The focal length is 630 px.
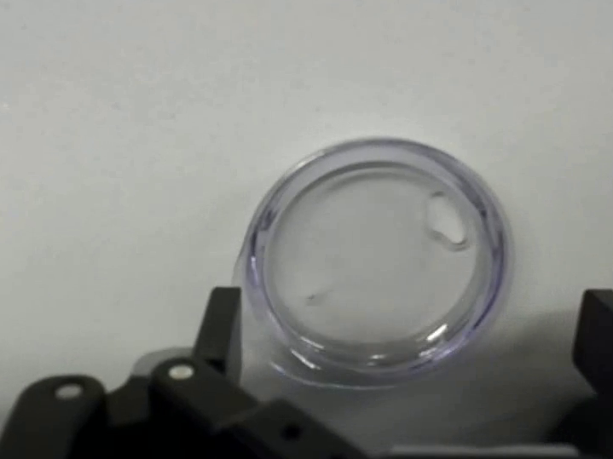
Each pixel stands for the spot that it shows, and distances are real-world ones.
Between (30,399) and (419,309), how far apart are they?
0.128 meters

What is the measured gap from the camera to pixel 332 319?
20.2cm

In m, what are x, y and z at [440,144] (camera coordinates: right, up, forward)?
(0.038, 0.025, 0.182)

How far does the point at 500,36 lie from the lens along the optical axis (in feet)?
0.562

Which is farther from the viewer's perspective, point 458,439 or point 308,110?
point 458,439

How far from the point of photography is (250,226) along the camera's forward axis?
0.190 metres

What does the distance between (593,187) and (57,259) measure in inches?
6.46

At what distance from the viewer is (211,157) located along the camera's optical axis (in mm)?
183

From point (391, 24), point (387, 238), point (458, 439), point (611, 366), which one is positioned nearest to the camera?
point (611, 366)

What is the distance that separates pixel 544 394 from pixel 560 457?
12.6cm

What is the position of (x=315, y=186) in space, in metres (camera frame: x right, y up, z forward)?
(0.002, 0.013, 0.186)

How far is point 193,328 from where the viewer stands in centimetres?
20.3

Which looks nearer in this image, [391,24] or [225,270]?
[391,24]

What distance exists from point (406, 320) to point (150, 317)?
83 mm

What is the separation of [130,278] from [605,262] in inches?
5.83

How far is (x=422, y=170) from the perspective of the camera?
18.4cm

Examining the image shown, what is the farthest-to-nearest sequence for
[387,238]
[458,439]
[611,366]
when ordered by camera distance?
[458,439] > [387,238] > [611,366]

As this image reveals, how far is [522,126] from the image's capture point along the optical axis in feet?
0.591

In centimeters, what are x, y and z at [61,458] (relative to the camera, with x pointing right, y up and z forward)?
(-3.6, -3.3, 8.9)

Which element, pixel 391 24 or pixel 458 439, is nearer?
pixel 391 24

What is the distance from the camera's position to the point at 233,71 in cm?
17.4

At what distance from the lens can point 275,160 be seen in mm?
183
